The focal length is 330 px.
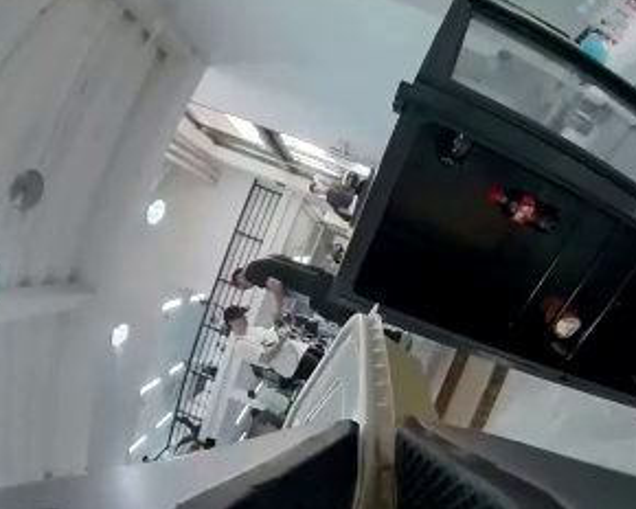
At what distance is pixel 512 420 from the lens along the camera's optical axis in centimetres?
153.8

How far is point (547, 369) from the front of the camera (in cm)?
61.8

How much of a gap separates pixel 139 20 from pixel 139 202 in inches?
58.66

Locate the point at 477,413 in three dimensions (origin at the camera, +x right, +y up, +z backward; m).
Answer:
(0.985, -1.027, -1.837)

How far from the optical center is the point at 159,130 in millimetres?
2794

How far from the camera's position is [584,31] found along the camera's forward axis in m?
1.050

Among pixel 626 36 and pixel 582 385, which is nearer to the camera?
pixel 582 385

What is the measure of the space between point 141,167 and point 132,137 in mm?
288

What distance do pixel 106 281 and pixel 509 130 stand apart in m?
3.182

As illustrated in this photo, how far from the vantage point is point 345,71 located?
7.001 ft

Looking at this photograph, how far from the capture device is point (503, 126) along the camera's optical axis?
40.5 cm

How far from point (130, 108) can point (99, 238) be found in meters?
1.135

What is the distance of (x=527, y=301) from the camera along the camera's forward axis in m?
0.673

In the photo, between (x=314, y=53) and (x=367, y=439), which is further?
(x=314, y=53)

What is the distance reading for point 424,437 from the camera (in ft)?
0.288

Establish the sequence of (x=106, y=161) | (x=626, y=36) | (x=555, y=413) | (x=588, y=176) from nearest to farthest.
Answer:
(x=588, y=176)
(x=626, y=36)
(x=555, y=413)
(x=106, y=161)

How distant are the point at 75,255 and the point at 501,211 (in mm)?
3129

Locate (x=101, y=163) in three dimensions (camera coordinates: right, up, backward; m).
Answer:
(-1.819, 0.745, -2.563)

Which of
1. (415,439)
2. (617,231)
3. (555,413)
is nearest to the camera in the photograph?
(415,439)

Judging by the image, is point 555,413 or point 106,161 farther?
point 106,161

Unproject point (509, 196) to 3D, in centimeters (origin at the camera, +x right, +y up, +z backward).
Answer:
(40.3, 12.6, -62.4)

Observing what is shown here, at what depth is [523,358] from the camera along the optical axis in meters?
0.619

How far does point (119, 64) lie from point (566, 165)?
306.1cm
